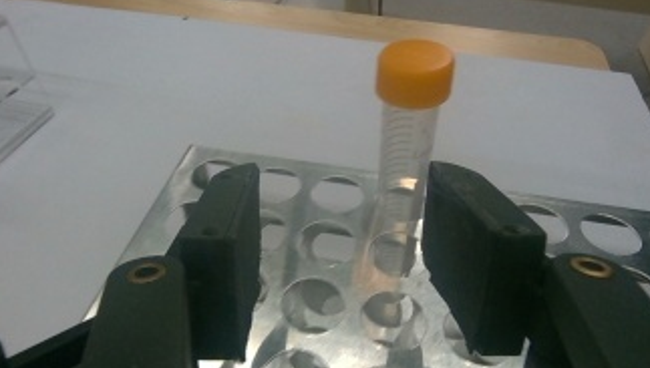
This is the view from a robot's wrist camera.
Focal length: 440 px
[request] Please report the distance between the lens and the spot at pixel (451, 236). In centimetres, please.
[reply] That's 9.0 cm.
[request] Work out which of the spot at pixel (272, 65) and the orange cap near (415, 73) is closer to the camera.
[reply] The closer one is the orange cap near (415, 73).
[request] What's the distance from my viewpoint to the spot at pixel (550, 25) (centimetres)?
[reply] Maybe 203.1 cm.
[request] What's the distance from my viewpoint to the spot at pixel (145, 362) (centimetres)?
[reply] I'd estimate 5.1 cm.
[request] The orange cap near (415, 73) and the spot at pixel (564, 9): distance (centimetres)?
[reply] 247.2 cm or so.
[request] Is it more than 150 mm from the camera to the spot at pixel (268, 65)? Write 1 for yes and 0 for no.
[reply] 1
